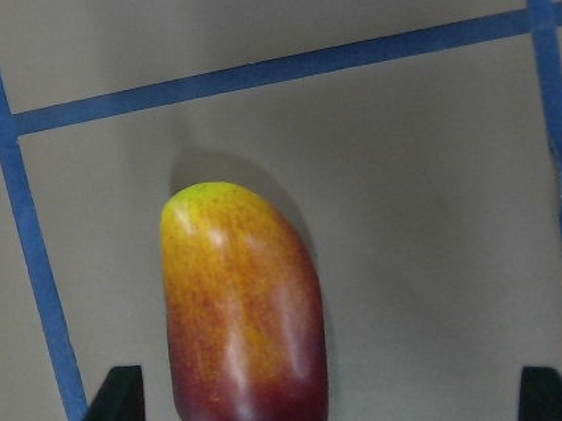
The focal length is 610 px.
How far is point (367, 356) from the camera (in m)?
0.28
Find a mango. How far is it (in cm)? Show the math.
Position in the image: (241, 285)
Edge pixels: (167, 337), (323, 324)
Size in pixels = √((323 − 167)² + (337 − 324)²) = 157 px
Actual size ≈ 6.2 cm
Depth = focal length × actual size ÷ size in pixels = 610 × 6.2 ÷ 157 = 24.1 cm
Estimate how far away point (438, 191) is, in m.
0.26
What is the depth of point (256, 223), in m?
0.23
